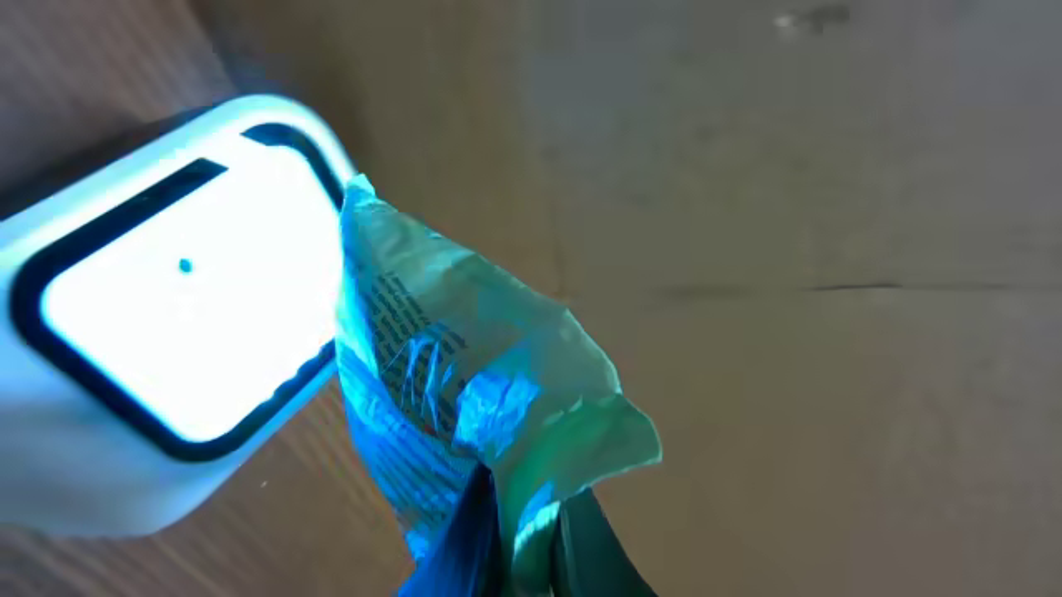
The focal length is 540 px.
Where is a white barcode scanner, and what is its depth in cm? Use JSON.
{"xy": [171, 259], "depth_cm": 13.3}
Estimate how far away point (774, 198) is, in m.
0.198
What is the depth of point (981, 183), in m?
0.173
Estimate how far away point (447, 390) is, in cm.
9.1
